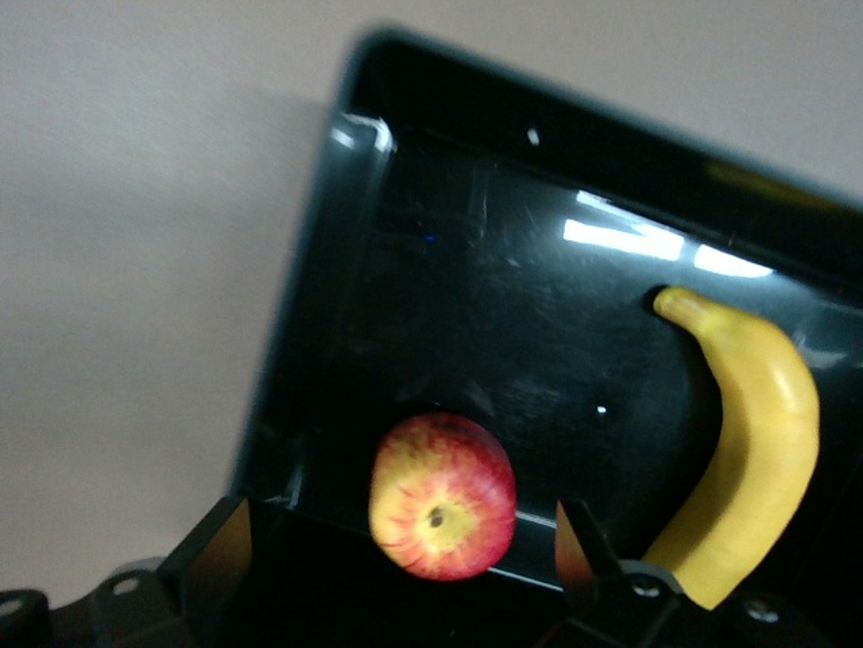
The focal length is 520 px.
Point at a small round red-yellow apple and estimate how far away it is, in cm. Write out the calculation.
Pixel: (442, 496)
Opposite edges: (437, 581), (448, 414)
Size in the image = √((448 - 437)² + (581 - 414)²) = 167 px
True size ≈ 7.5 cm
Distance from the camera = focal length · true size / size in the image = 520 · 7.5 / 167 = 23.4 cm
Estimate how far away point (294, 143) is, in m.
0.257
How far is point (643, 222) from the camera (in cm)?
26.3
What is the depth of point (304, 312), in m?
0.201
